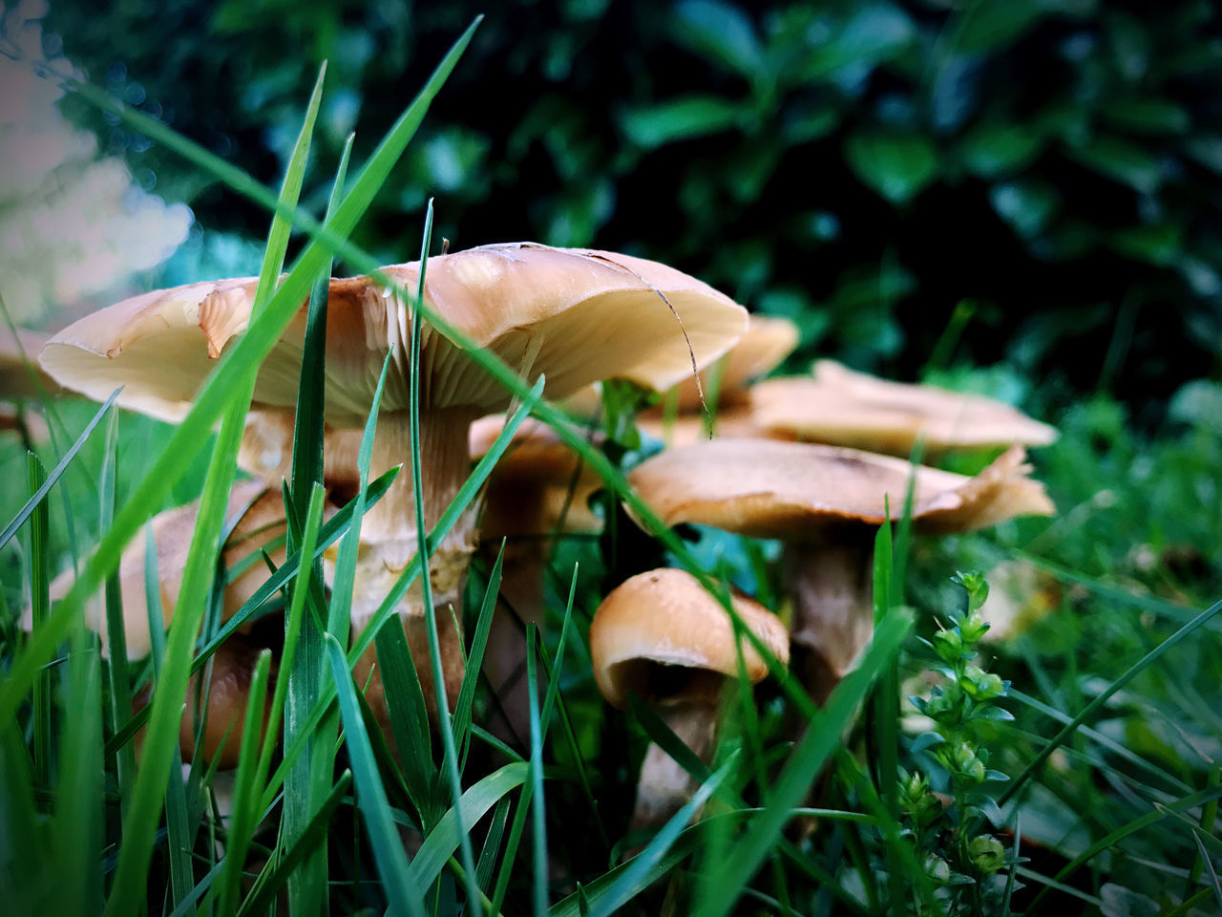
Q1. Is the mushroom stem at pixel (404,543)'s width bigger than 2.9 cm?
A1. no

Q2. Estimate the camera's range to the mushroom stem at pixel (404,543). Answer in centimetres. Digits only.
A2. 12.4

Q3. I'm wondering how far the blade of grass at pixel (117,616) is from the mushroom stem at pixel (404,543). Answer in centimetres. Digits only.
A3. 4.0

